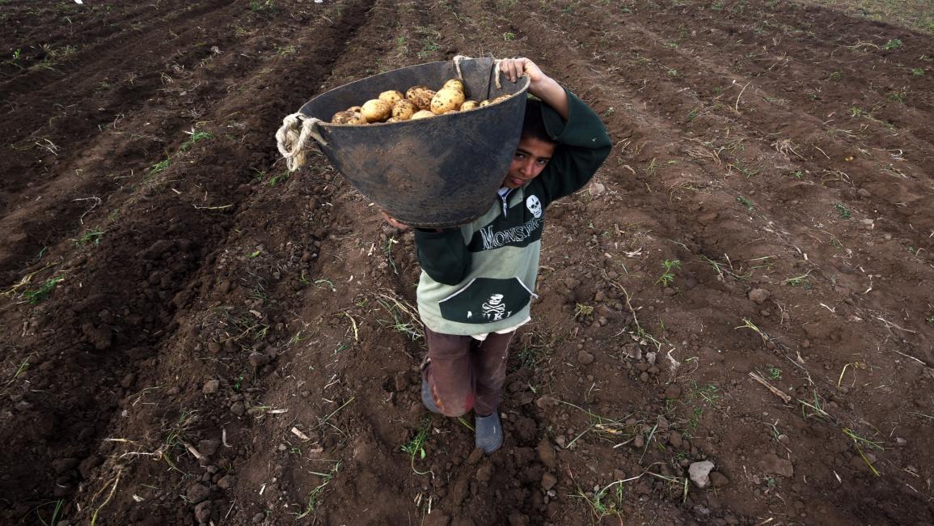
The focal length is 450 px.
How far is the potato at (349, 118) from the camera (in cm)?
135.8
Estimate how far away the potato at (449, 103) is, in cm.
144.2
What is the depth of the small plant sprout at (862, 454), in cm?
236.7
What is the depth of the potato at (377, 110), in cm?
143.2
